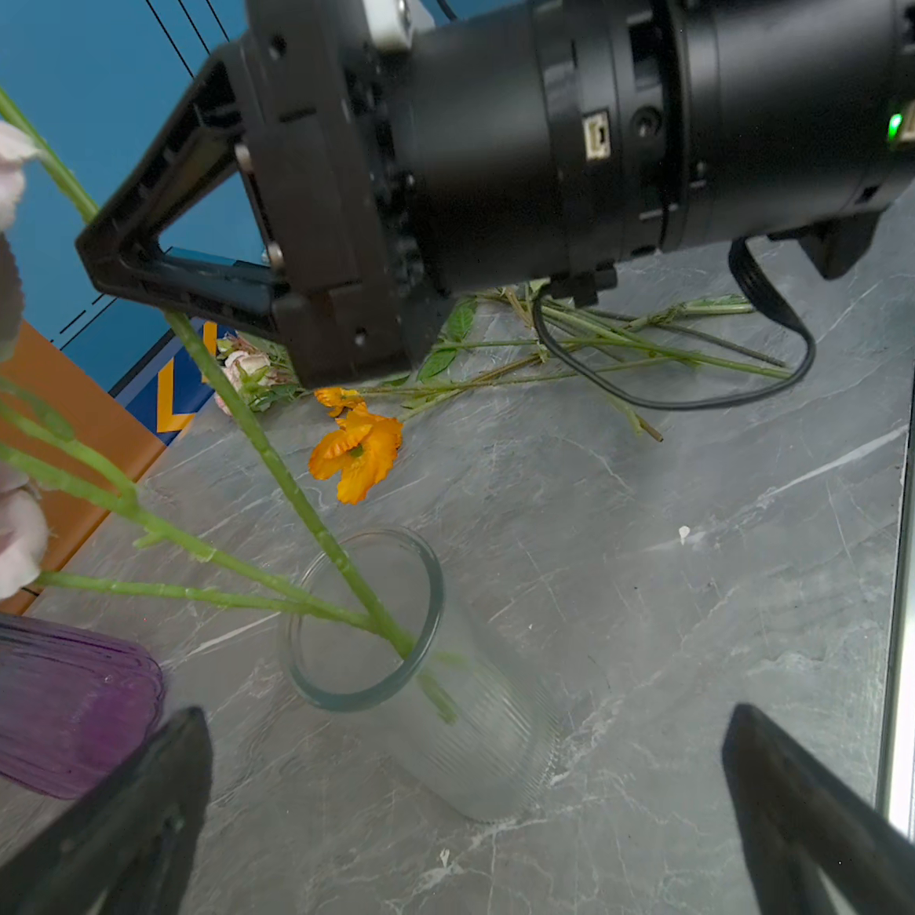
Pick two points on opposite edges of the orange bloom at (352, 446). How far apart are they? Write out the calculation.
Actual span ≈ 4.6 cm
Edge pixels: (333, 431), (387, 475)
Span in pixels = √((387 − 333)² + (475 − 431)²) = 70 px
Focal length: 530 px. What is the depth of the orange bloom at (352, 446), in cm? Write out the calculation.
Depth = focal length × actual span ÷ span in pixels = 530 × 4.6 ÷ 70 = 34.8 cm
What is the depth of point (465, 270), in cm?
12.4
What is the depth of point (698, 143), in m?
0.103
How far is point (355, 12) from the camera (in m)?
0.097
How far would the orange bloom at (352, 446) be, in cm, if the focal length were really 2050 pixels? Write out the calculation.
Depth = focal length × actual span ÷ span in pixels = 2050 × 4.6 ÷ 70 = 134.7 cm
